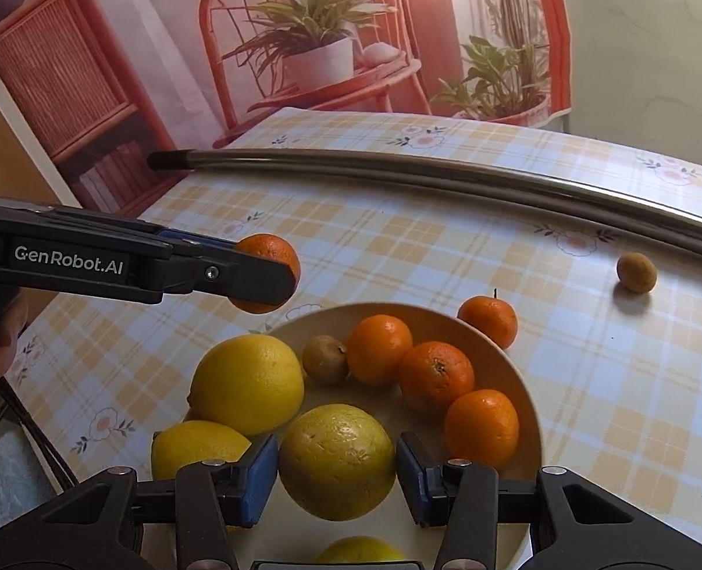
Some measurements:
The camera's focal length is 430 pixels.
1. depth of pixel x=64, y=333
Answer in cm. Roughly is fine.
40 centimeters.
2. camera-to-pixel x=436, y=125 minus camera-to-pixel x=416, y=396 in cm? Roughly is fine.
28 centimeters.
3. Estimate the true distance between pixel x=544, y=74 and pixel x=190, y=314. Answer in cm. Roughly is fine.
108 centimeters.
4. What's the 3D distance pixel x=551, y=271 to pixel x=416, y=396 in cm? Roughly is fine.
14 centimeters.
